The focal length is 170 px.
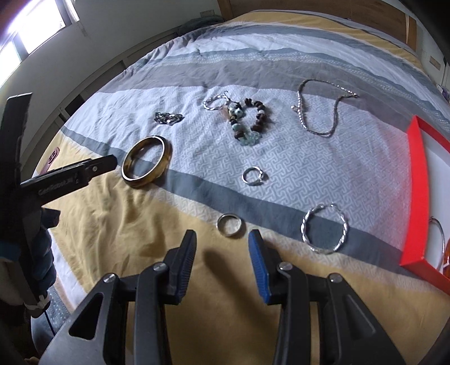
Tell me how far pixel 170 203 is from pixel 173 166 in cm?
4.4

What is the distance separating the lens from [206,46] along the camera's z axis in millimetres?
476

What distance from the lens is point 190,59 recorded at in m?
0.421

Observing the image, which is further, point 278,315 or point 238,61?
point 238,61

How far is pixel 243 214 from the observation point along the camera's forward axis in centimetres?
14.1

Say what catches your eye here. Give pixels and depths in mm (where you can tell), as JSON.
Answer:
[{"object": "red box", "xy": [416, 196]}, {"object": "twisted silver bracelet", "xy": [306, 224]}, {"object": "plain silver ring", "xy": [222, 228]}, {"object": "small stone ring", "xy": [244, 177]}, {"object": "bead bracelet", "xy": [260, 112]}, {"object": "striped bedspread", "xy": [234, 295], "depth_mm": 110}]

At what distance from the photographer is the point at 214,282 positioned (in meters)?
0.118

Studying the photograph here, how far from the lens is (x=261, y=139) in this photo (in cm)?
17.6

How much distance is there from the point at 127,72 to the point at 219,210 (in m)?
0.733

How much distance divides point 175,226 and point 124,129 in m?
0.226

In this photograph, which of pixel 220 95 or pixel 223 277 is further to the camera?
pixel 220 95

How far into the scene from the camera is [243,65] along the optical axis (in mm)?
304

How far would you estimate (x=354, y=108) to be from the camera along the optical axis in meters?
0.172

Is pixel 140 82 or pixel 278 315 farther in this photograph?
pixel 140 82

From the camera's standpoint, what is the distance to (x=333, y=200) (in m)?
0.126

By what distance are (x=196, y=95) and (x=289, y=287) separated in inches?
11.78

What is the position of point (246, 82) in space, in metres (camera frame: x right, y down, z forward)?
(0.041, -0.182, 0.252)

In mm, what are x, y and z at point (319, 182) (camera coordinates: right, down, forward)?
(87, -7, 137)
